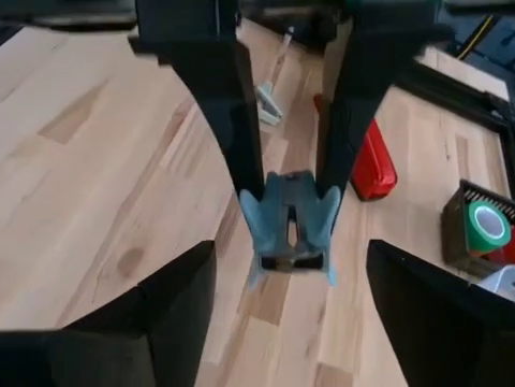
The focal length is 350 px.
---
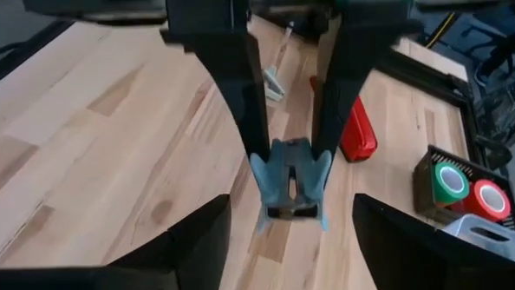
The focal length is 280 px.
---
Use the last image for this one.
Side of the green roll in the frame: right.
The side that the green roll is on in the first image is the right.
